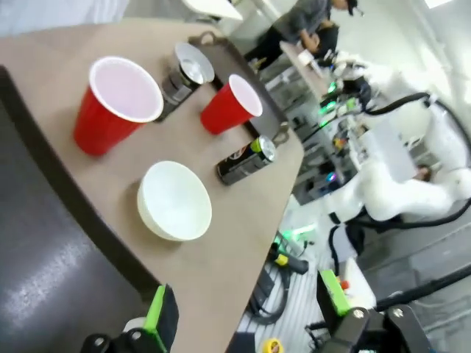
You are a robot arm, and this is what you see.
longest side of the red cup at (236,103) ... 11.8 cm
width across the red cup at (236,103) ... 7.3 cm
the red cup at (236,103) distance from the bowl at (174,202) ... 20.9 cm
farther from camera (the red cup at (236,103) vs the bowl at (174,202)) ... The red cup
